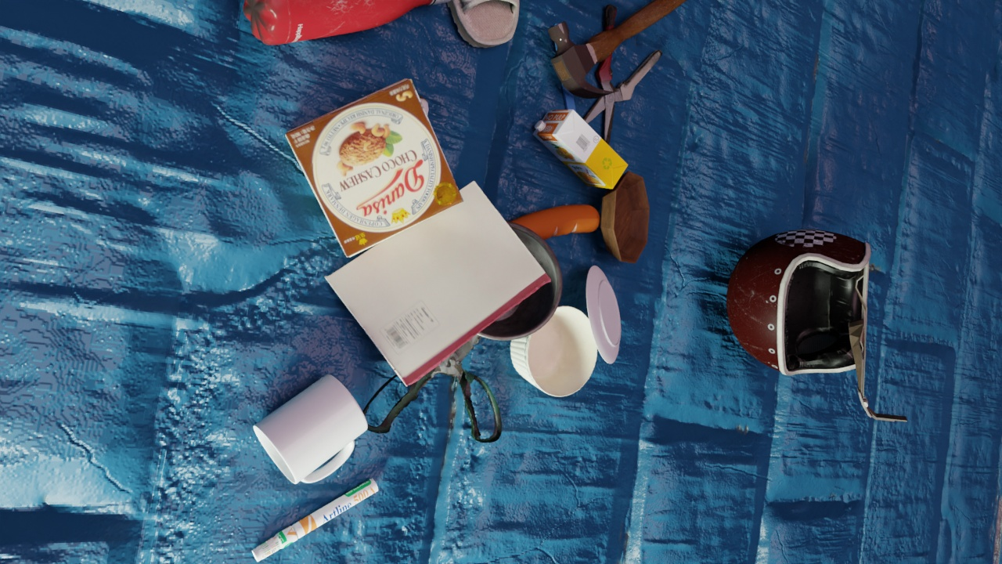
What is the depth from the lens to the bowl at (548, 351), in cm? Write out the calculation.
Edge pixels: (516, 372), (589, 320)
Physical size across the line of sight ≈ 11.6 cm
Size in the image = √((589 − 516)² + (372 − 320)²) = 90 px
Focal length ≈ 720 px
Depth = focal length × physical size ÷ size in the image = 720 × 11.6 ÷ 90 = 92.8 cm
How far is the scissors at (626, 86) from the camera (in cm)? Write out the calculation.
Edge pixels: (610, 5), (589, 123)
Physical size across the line of sight ≈ 17.1 cm
Size in the image = √((610 − 589)² + (123 − 5)²) = 120 px
Depth = focal length × physical size ÷ size in the image = 720 × 17.1 ÷ 120 = 102.6 cm
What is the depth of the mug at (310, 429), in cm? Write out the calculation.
Edge pixels: (274, 462), (358, 403)
Physical size across the line of sight ≈ 10.9 cm
Size in the image = √((358 − 274)² + (462 − 403)²) = 103 px
Depth = focal length × physical size ÷ size in the image = 720 × 10.9 ÷ 103 = 76.2 cm
